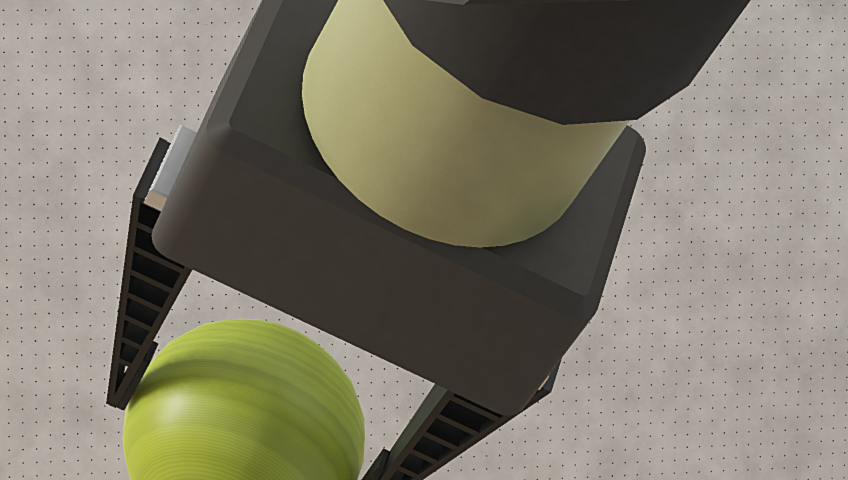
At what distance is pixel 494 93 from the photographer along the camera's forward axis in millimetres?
531

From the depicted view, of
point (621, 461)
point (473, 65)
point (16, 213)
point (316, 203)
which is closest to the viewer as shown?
point (473, 65)

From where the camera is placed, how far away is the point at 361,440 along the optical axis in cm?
70.1

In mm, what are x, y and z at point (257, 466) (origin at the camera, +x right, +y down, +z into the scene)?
(-40, 54, 679)

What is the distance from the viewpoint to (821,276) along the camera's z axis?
290.1cm

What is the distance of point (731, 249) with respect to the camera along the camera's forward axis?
287.4 centimetres

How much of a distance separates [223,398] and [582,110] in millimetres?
177

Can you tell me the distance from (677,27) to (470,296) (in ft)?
0.31

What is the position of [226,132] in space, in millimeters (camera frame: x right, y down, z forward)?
(-40, -22, 577)

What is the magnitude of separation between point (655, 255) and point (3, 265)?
654mm

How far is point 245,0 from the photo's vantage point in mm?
2723

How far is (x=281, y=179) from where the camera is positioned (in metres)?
0.58

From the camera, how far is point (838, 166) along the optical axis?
2.89 metres

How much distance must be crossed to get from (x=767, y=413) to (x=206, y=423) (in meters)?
2.27

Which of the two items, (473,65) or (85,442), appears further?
(85,442)

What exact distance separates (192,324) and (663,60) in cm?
224.6

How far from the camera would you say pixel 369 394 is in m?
2.81

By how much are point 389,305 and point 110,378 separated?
4.51 inches

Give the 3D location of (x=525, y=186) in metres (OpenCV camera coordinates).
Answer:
(0.020, -0.011, 0.563)

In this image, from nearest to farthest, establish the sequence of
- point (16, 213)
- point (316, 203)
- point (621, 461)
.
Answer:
point (316, 203), point (16, 213), point (621, 461)

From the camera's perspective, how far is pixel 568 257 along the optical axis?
59.0cm

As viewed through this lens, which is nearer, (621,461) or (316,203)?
(316,203)
